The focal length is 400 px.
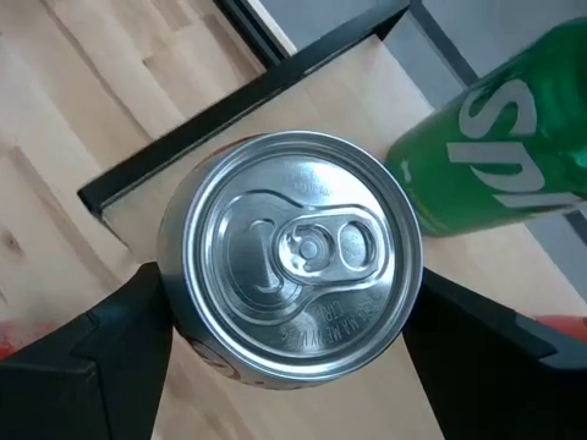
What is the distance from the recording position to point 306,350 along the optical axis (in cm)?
8.3

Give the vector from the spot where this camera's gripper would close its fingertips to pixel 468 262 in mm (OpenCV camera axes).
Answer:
(101, 7, 131)

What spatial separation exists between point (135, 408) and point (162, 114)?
12.83 inches

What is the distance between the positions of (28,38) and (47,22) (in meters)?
0.02

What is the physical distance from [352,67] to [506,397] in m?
0.22

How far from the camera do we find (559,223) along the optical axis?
1.53 metres

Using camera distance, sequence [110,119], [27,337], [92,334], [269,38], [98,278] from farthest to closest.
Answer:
[269,38], [110,119], [98,278], [27,337], [92,334]

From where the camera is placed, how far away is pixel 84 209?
322 millimetres

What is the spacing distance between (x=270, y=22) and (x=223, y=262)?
37.1 centimetres

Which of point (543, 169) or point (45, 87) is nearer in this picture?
point (543, 169)

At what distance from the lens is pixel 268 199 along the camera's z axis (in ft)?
0.28

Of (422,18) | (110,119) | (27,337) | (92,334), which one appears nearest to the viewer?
(92,334)

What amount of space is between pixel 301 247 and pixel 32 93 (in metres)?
0.35

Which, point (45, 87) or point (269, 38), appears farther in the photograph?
point (269, 38)

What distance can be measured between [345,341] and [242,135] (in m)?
0.16

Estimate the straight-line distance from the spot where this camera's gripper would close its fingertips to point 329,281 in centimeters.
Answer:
2.6

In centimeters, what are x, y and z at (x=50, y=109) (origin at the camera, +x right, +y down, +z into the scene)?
(-21.2, -9.7, 32.9)

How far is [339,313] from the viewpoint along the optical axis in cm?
8.6

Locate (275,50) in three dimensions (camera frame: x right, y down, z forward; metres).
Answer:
(-0.018, -0.164, 0.382)

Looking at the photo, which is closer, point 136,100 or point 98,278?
point 98,278

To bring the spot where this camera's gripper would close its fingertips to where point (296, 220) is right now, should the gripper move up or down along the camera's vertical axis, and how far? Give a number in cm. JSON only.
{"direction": "up", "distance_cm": 1.7}

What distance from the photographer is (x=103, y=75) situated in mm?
347

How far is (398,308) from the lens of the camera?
0.292ft

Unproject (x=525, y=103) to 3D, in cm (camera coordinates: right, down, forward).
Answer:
(7.6, -3.8, 13.6)

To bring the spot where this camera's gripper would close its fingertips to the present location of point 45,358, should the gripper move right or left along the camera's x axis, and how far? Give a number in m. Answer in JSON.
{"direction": "left", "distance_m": 0.038}

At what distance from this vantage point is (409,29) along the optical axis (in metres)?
1.52

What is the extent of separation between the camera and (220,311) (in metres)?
0.08
